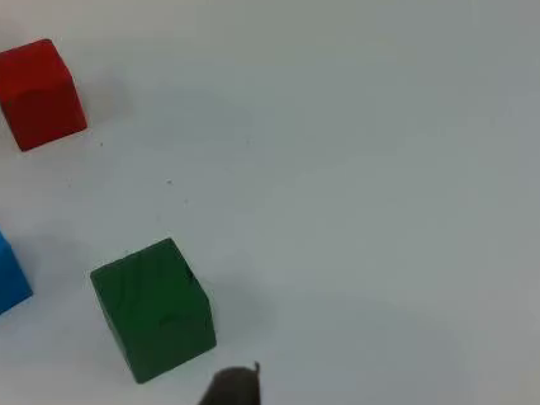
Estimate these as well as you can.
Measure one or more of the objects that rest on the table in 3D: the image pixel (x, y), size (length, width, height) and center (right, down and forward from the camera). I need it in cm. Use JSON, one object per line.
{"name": "green cube", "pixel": [152, 302], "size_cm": [5.0, 4.9, 5.0], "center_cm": [-6.2, 6.2, 42.5]}

